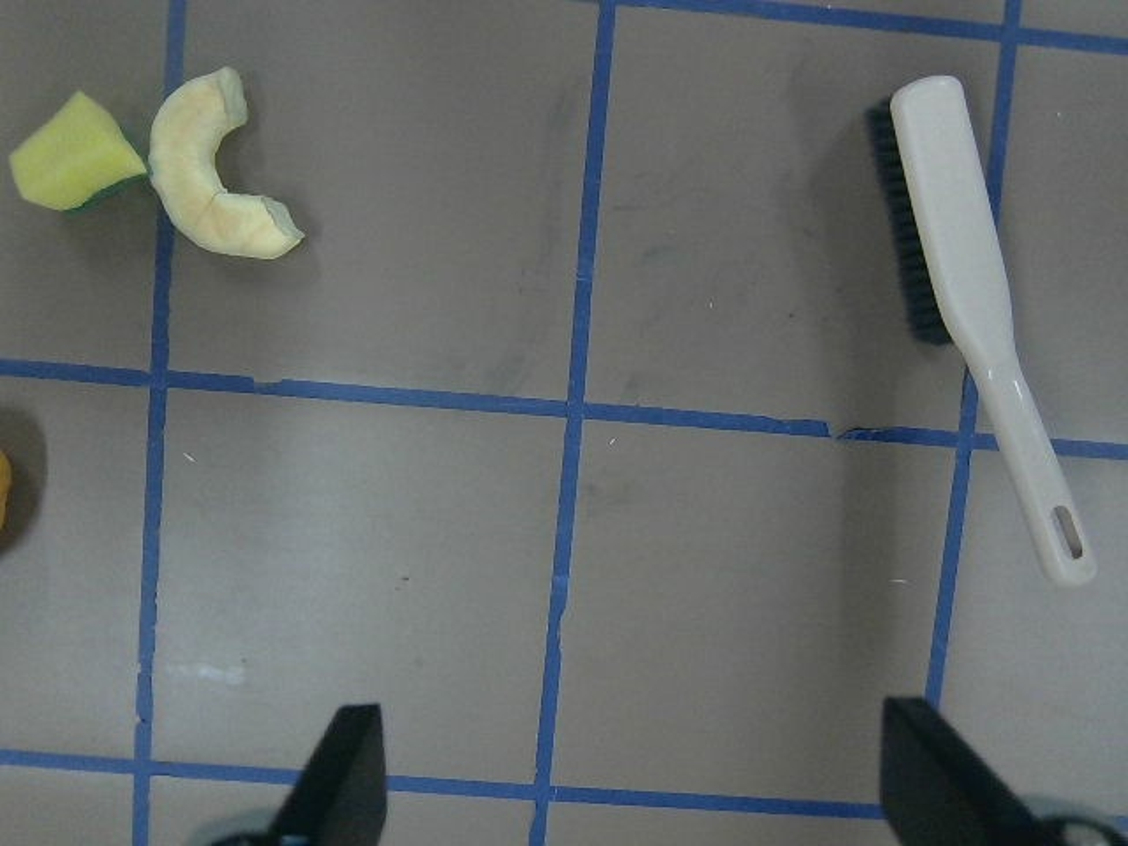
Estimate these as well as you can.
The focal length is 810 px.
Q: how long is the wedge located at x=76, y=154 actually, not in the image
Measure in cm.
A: 6.7
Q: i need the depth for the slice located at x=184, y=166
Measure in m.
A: 0.444
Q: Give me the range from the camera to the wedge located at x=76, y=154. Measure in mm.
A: 438
